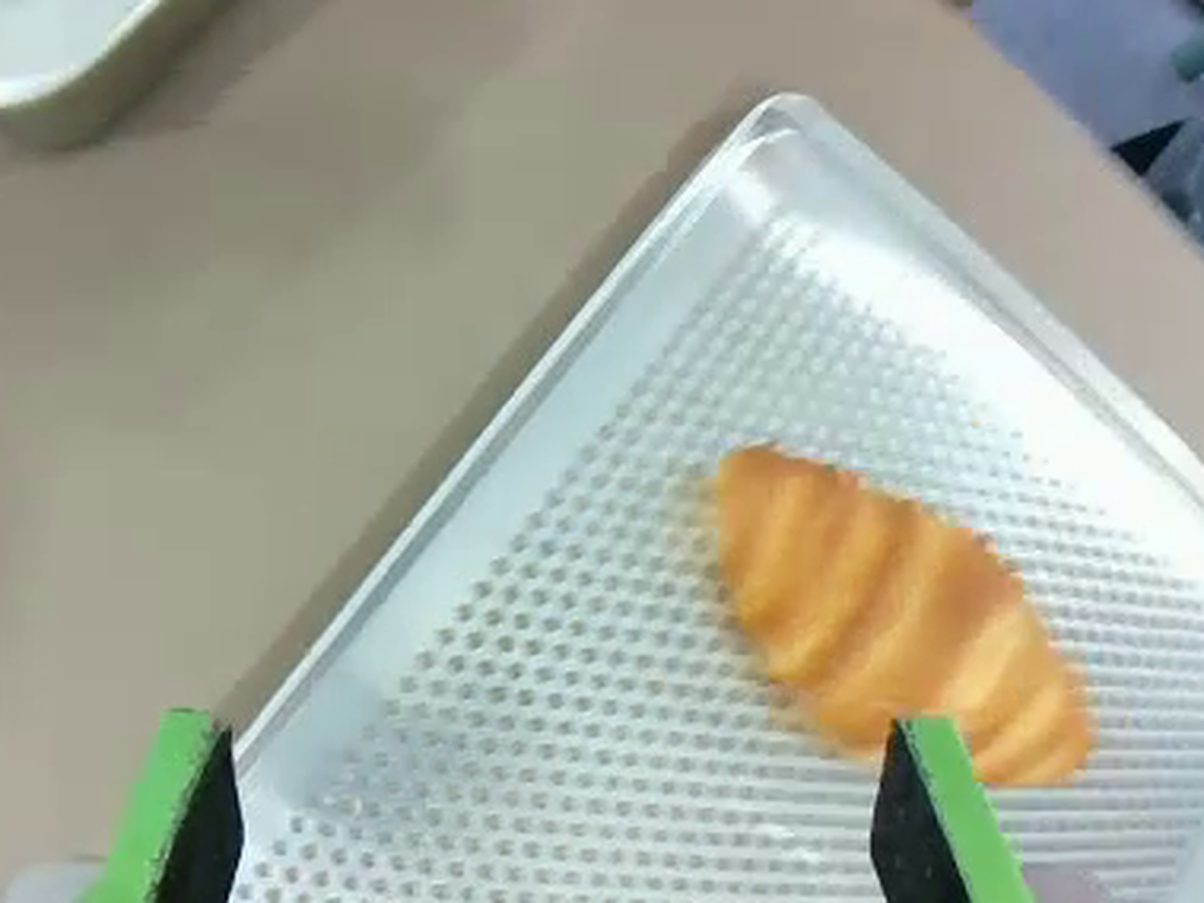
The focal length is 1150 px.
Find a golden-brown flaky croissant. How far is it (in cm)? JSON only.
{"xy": [900, 615], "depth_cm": 29.0}
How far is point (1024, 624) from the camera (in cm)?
29.6
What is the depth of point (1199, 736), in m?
0.355
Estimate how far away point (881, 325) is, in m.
0.355
